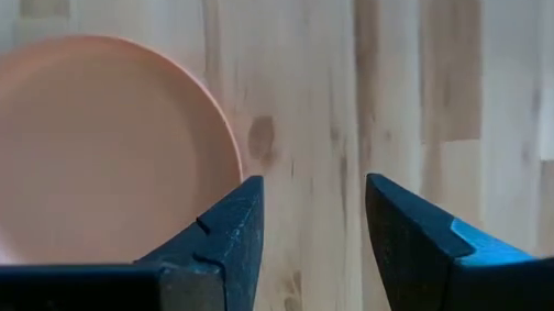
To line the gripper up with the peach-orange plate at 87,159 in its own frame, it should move 14.2 centimetres to the left and 4.6 centimetres down.
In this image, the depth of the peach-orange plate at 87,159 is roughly 23.6 centimetres.
